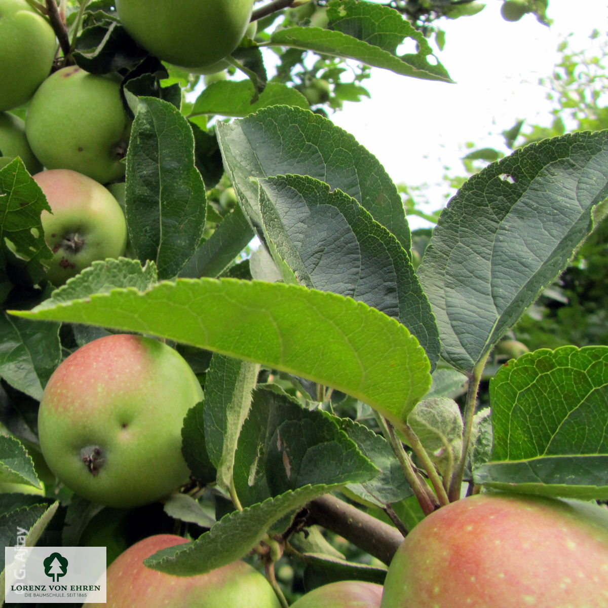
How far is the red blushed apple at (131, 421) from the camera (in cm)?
25.3
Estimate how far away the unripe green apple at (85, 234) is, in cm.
32.6
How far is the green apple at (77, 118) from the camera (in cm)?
33.7
